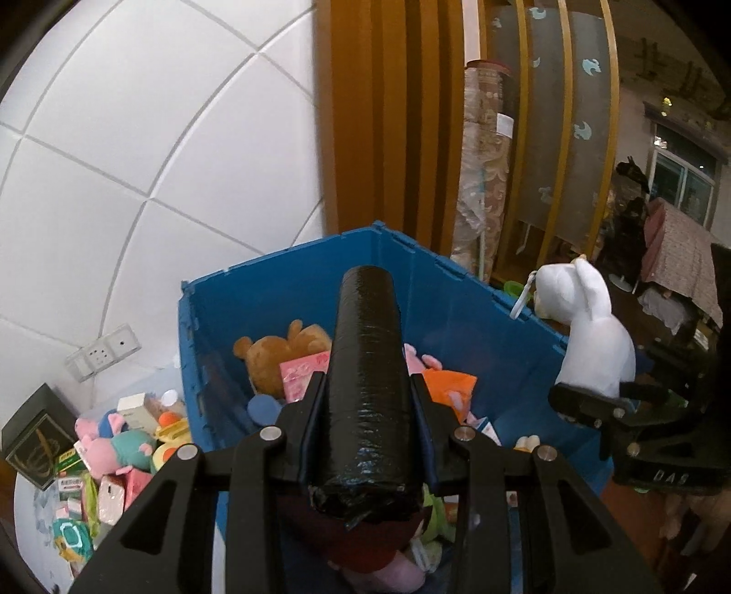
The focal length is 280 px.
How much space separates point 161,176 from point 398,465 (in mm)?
674

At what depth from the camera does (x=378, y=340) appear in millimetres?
121

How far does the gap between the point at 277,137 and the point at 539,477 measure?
75.0cm

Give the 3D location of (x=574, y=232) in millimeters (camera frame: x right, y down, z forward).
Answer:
(979, -360, 1008)

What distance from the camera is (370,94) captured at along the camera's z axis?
54.6 cm

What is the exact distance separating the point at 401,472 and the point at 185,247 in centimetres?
68.7

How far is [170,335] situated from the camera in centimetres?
62.3

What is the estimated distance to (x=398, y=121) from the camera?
1.958 ft

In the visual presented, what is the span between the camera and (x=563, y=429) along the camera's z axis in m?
0.292

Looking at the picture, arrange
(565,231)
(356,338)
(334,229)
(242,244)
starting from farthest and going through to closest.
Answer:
(565,231) > (334,229) > (242,244) > (356,338)

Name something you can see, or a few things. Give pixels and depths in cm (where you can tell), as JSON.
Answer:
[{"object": "brown plush", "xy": [274, 351], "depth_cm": 49.8}, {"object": "black roll", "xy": [365, 379], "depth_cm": 10.2}, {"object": "blue bin", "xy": [284, 283], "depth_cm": 52.0}, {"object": "black box", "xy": [36, 437]}, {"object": "pink packet", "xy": [301, 375], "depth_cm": 44.5}]

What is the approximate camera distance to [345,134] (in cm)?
57.5

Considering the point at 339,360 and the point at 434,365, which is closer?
the point at 339,360

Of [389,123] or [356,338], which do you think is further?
[389,123]

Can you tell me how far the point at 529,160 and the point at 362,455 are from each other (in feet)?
4.598

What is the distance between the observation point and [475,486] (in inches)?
2.19

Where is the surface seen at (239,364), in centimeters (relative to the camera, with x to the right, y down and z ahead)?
(-24.6, 10.8, 51.0)

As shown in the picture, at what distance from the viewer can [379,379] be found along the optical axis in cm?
10.3
